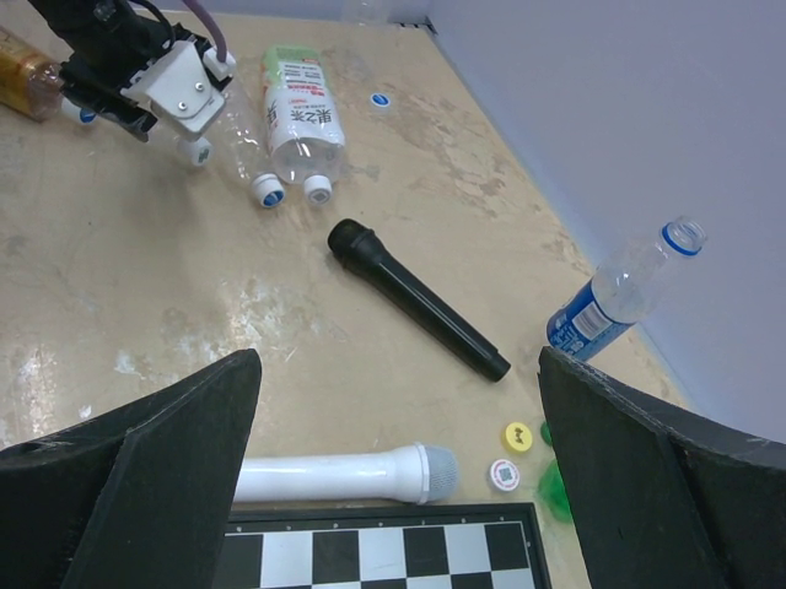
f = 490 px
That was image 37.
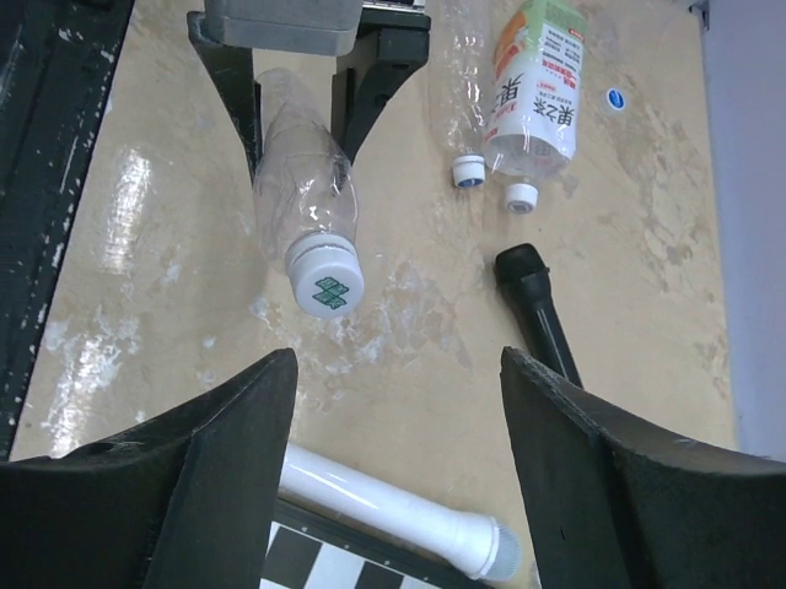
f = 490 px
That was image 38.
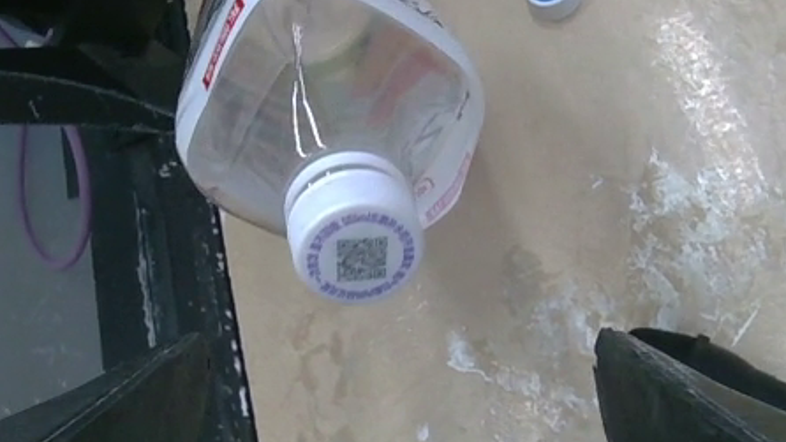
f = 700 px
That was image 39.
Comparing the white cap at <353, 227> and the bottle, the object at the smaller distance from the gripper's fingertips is the white cap.
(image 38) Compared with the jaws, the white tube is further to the right in the image.
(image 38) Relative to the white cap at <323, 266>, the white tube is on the right in the image.
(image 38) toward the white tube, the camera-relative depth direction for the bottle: farther
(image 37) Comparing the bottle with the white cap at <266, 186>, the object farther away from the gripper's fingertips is the white cap.
